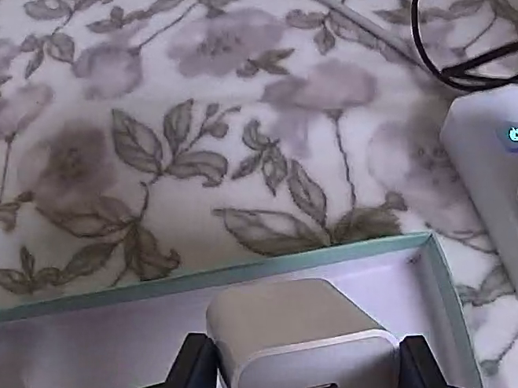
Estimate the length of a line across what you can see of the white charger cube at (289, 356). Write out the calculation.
Physical size ≈ 3.9 cm
Edge pixels: (220, 374), (387, 332)
Size in pixels = √((387 - 220)² + (374 - 332)²) = 172 px
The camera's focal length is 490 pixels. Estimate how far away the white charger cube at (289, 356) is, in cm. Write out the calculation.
Distance = focal length · physical size / size in pixels = 490 · 3.9 / 172 = 11.1 cm
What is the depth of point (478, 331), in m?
0.217
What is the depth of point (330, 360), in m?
0.106
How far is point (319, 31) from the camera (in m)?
0.300
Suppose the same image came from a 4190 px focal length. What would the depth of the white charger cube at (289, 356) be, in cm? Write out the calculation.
Distance = focal length · physical size / size in pixels = 4190 · 3.9 / 172 = 95.0 cm
